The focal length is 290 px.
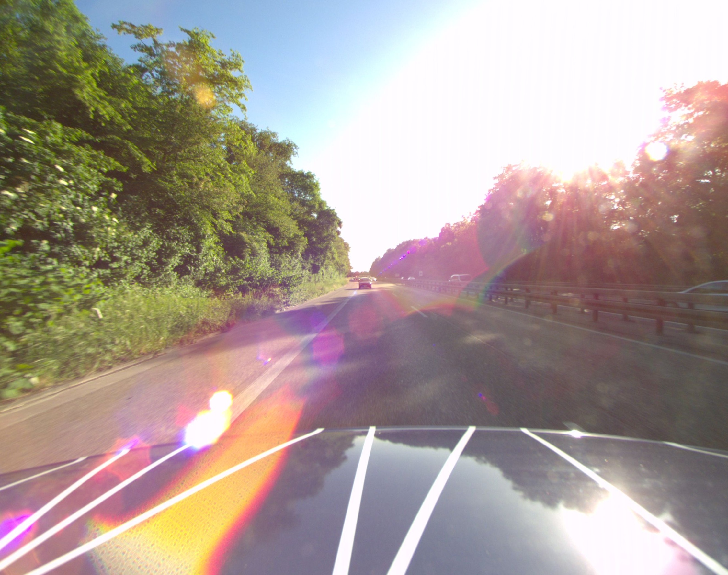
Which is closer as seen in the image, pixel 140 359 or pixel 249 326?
pixel 140 359

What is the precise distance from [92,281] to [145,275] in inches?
113

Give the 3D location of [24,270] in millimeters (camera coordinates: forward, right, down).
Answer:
(6505, -7469, -368)

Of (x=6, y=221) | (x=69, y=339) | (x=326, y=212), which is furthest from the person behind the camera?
(x=326, y=212)

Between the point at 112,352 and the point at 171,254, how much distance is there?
301 inches

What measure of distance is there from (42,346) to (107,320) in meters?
1.41

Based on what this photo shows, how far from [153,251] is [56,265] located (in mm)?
3747

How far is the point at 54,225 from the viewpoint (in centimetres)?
723

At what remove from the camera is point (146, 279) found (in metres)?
11.2

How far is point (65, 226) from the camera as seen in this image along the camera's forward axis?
24.2 ft

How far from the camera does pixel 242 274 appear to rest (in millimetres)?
16311

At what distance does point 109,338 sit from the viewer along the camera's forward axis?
238 inches

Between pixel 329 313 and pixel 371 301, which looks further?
pixel 371 301

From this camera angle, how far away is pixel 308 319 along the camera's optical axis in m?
12.3

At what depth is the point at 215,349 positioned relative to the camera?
754 centimetres

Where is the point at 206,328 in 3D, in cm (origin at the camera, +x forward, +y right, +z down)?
(851, -462, 117)

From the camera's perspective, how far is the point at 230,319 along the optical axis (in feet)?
31.9

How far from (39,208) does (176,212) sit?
604 cm

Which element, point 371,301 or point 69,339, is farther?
point 371,301

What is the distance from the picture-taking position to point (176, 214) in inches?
493

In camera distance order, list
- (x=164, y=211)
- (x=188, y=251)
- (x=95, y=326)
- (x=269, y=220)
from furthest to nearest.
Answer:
(x=269, y=220) → (x=188, y=251) → (x=164, y=211) → (x=95, y=326)

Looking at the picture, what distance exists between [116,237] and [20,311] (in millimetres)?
5355

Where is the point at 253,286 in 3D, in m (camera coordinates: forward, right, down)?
(15.16, -5.88, -0.06)
